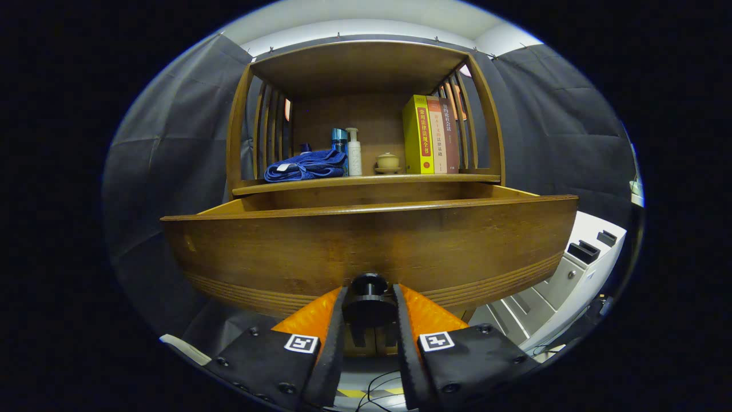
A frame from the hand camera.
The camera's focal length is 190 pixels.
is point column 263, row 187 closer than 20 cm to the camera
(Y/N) N.
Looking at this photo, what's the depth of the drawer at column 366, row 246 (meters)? 0.148 m.
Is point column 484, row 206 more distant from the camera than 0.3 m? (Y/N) N.
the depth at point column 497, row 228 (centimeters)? 14.8 cm.
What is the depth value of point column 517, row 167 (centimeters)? 95.2 cm.
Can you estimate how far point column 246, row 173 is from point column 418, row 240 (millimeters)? 1074 mm.
